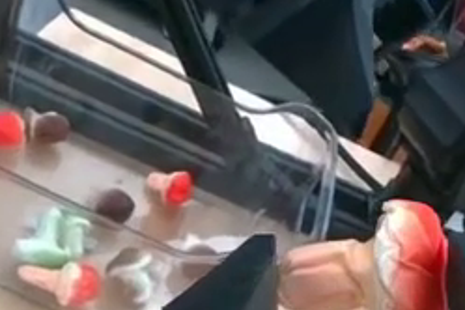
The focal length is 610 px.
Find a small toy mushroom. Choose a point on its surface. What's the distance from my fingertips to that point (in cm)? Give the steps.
Where the fingertips would meet: at (364, 256), depth ≈ 10.9 cm
Small toy mushroom: at (71, 281), depth ≈ 32.9 cm
Forward = object depth − fingertip depth = 32.9 − 10.9 = 22.0 cm
Right of the fingertips ≈ -13.8 cm
Down from the fingertips ≈ 5.1 cm
Total distance = √(forward² + right² + down²) = √(22.0² + (-13.8)² + 5.1²) = 26.5 cm
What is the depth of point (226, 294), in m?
0.079
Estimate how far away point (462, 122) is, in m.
0.440
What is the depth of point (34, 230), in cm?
33.0
